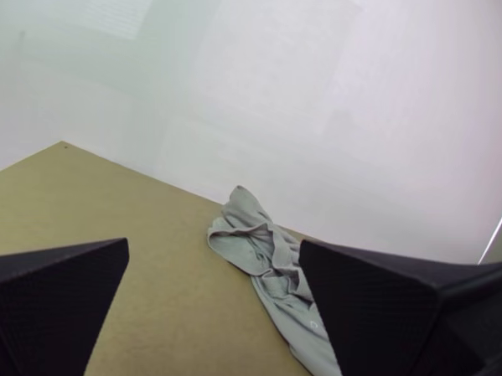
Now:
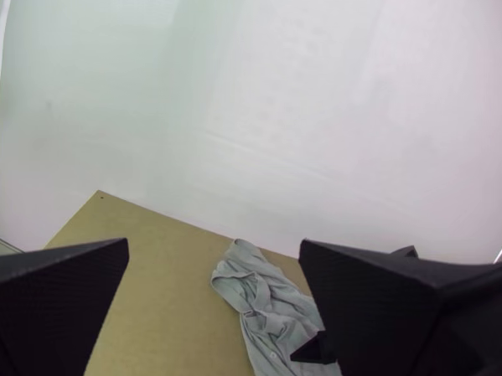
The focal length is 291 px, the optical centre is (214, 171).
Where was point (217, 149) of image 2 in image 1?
[209, 90]
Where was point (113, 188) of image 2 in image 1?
[80, 142]
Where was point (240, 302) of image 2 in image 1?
[251, 262]
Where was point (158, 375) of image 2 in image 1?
[150, 361]
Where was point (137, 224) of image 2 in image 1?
[108, 177]
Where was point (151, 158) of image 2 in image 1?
[130, 100]
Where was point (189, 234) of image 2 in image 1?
[172, 193]
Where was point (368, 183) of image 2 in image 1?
[370, 142]
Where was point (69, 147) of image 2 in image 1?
[34, 90]
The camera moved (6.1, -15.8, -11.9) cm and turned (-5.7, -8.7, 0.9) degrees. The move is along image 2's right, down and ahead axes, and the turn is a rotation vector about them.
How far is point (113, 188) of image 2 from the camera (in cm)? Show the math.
In image 1: (80, 142)
Lens distortion: too large to triangulate
Depth ≈ 68.9 cm
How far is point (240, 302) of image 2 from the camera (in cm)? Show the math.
In image 1: (251, 262)
Lens distortion: too large to triangulate
Depth ≈ 49.4 cm
